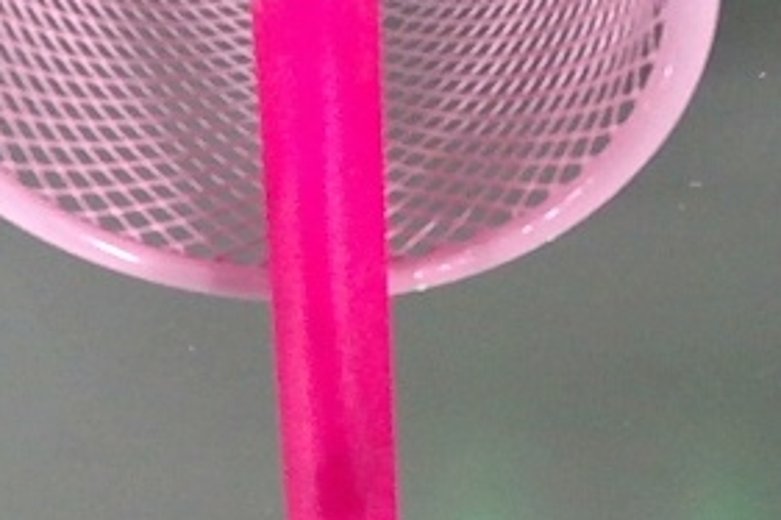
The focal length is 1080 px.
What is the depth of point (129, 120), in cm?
15.0
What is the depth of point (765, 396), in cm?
38.2
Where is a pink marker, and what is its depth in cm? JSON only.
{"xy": [315, 1], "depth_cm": 11.6}
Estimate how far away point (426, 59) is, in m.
0.164
